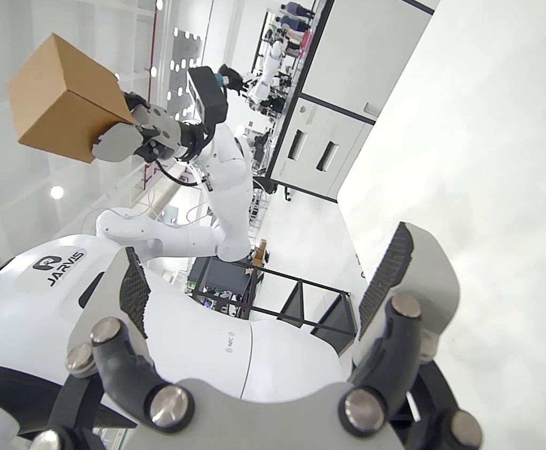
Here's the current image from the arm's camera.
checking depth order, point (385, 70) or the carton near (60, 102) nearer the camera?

carton near (60, 102)

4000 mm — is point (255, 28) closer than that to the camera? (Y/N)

N

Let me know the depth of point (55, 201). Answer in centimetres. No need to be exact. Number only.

426

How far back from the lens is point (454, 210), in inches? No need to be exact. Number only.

14

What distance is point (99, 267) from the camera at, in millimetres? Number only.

395

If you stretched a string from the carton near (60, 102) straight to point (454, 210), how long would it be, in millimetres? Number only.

485

